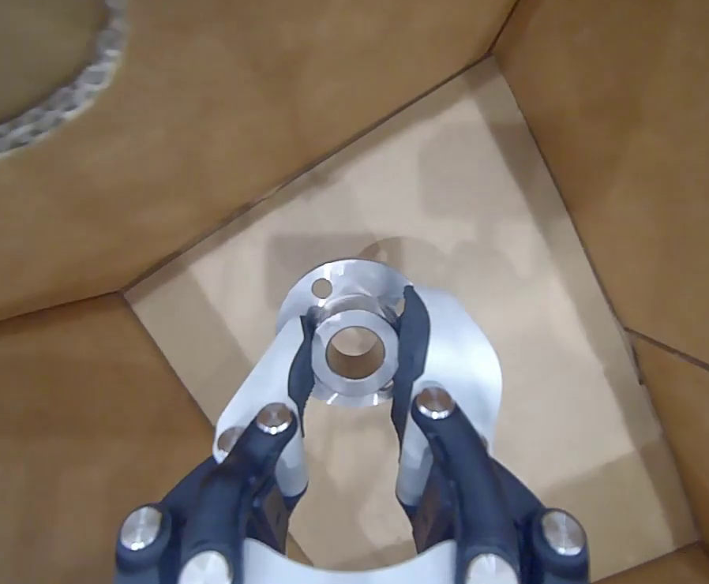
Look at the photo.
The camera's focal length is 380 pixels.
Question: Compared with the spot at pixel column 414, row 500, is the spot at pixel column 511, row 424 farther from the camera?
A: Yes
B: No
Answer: A: Yes

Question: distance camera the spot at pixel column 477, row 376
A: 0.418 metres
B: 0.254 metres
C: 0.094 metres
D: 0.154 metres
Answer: C: 0.094 metres

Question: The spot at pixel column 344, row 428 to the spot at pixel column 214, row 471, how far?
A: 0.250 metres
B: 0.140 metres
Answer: B: 0.140 metres

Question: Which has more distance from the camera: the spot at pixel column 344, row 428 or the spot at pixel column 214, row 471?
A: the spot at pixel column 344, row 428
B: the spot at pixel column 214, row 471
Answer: A: the spot at pixel column 344, row 428

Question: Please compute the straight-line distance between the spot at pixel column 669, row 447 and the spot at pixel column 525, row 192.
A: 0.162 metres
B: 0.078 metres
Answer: A: 0.162 metres

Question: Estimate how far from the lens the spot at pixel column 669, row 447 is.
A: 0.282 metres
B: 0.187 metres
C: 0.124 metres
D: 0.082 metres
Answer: B: 0.187 metres

